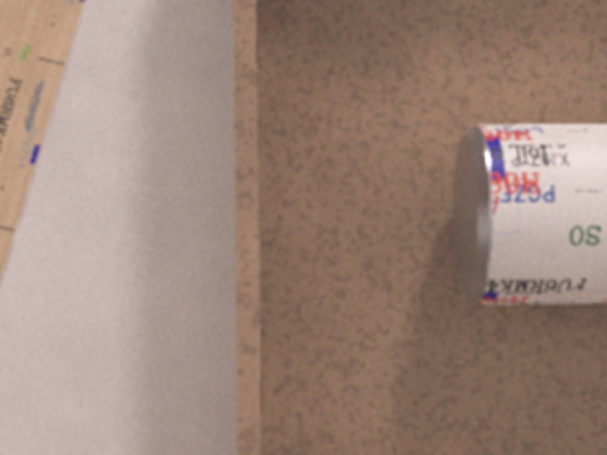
For this image, determine the depth of the can at column 601, row 213.
Depth: 46.4 centimeters.
Find the distance between the spot at pixel column 499, row 59 and the camera.
That's 55.5 centimeters.
Find the distance between the spot at pixel column 419, row 373 and the camera.
That's 52.1 centimeters.
Guess how far the spot at pixel column 217, row 91 is from the lens.
Approximately 55.2 centimeters.
Is the spot at pixel column 353, row 347 less than 20 centimeters away from where the picture was taken?
nope
